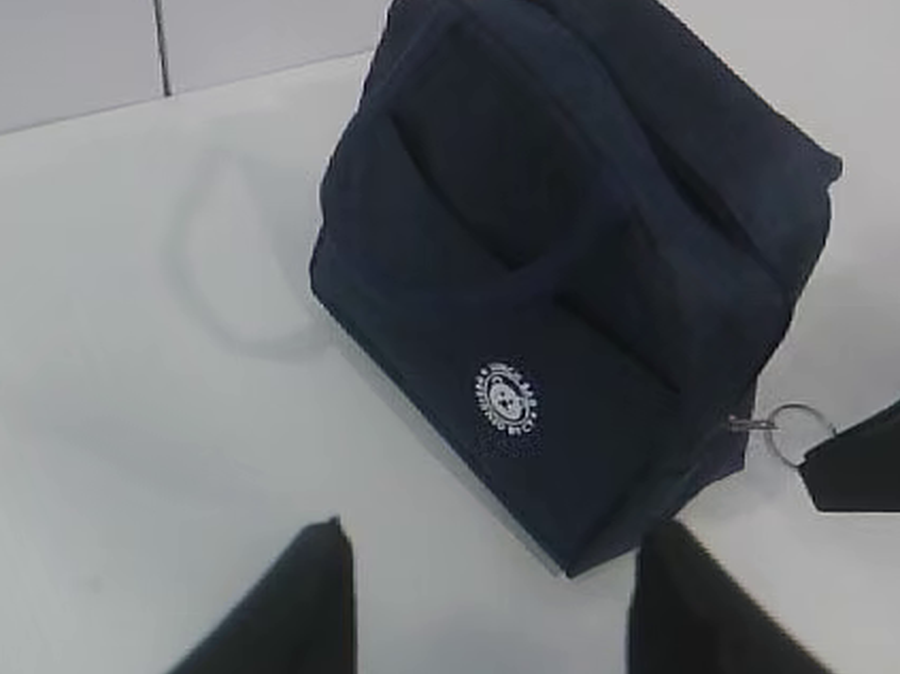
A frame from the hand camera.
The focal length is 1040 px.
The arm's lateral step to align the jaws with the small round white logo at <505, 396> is 0.3 inches right.
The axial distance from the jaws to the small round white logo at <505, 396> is 11.4 inches.
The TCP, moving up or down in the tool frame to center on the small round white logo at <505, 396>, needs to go 4.2 inches down.
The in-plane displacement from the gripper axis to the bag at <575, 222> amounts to 1.2 inches right and 0.9 inches down.
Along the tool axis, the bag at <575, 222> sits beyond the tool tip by 10.1 inches.
